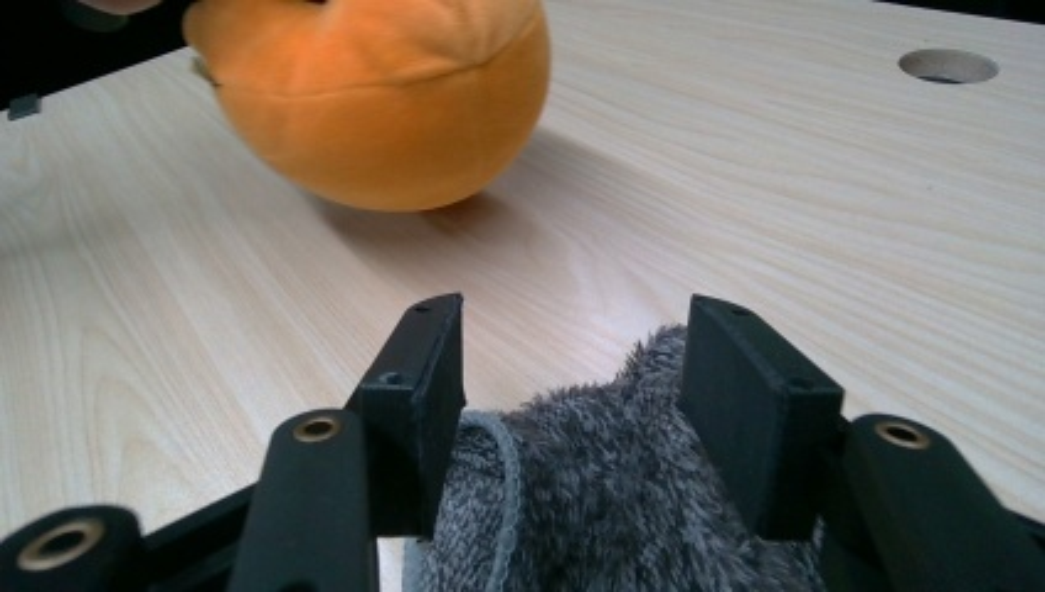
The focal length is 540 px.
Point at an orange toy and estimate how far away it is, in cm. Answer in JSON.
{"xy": [383, 92], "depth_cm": 18.3}
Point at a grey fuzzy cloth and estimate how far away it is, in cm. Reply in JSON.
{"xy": [585, 506], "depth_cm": 13.1}
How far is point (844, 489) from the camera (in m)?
0.066
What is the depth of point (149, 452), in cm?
19.2
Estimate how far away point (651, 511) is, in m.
0.121
